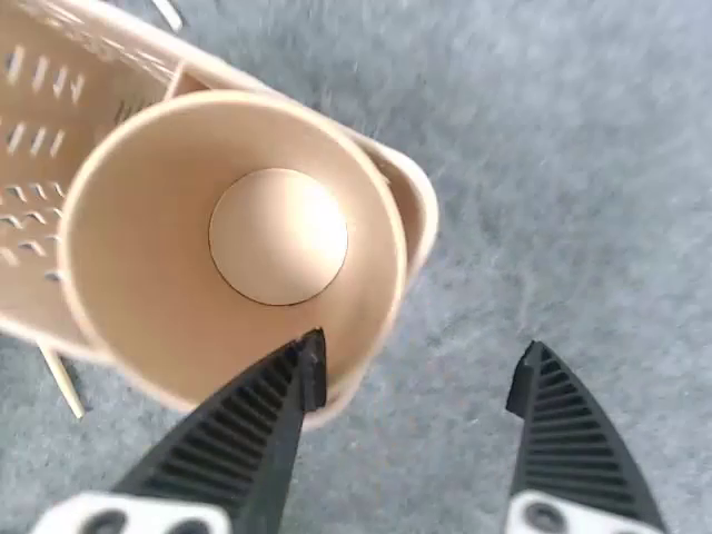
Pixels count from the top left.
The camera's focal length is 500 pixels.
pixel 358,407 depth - 29.0 cm
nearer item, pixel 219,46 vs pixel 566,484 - pixel 566,484
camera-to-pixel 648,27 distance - 29.6 cm
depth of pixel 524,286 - 29.6 cm
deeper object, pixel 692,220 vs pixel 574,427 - pixel 692,220
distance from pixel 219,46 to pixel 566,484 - 26.4 cm
